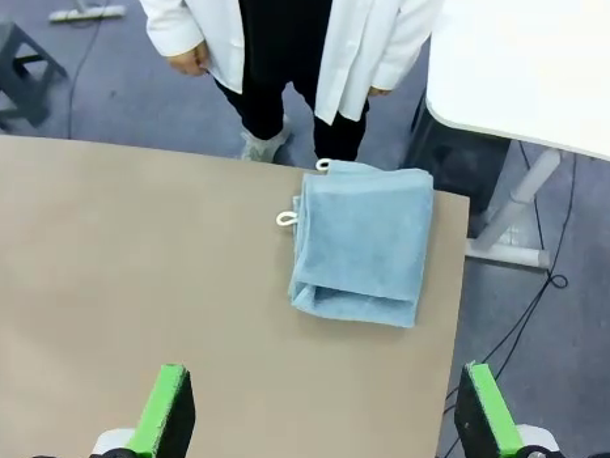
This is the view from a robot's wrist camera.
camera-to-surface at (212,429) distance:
2 ft
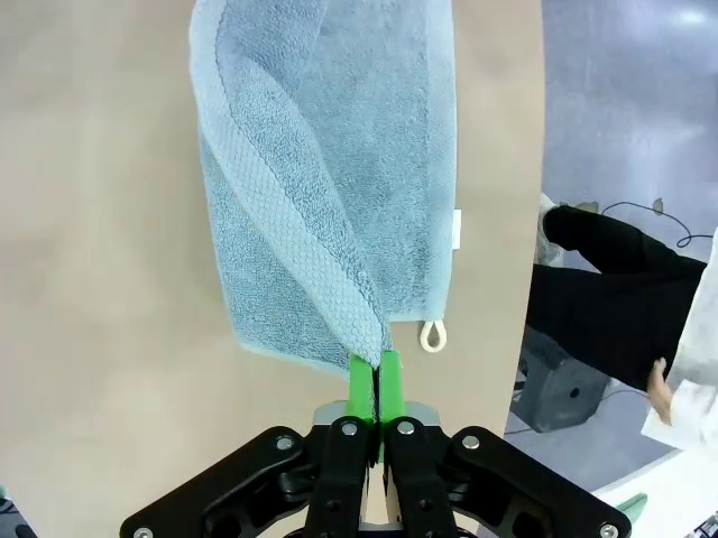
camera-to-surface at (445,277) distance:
1 ft
